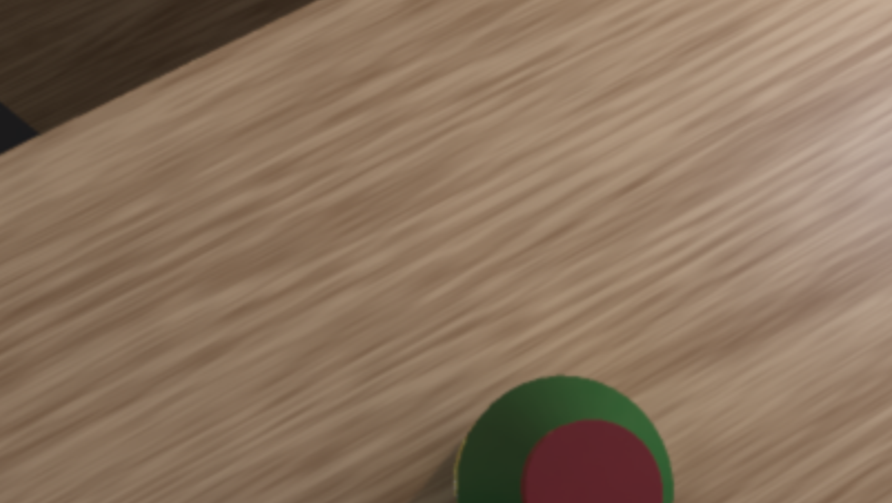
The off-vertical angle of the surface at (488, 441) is 28 degrees.
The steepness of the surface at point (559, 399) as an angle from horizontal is 62 degrees.
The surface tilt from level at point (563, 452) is 0 degrees.
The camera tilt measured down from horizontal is 76 degrees.
